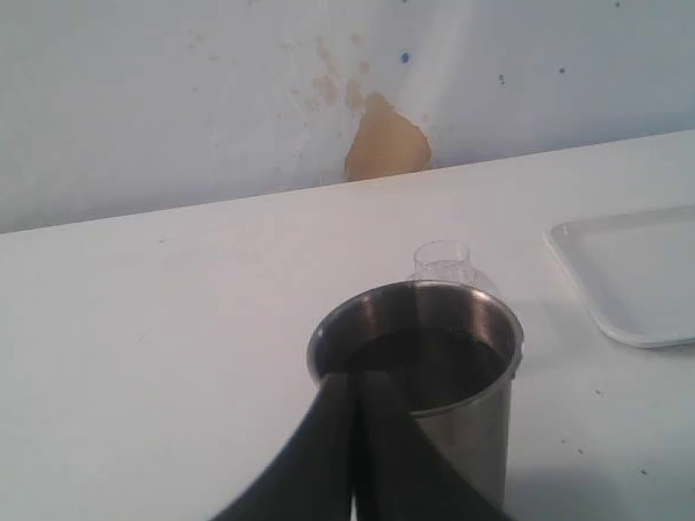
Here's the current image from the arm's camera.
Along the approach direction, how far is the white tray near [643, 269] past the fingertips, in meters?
about 0.322 meters

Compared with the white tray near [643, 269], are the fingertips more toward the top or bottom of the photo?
bottom

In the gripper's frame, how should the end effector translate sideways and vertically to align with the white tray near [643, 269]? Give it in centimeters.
23.3 centimeters to the right / 10.1 centimeters down

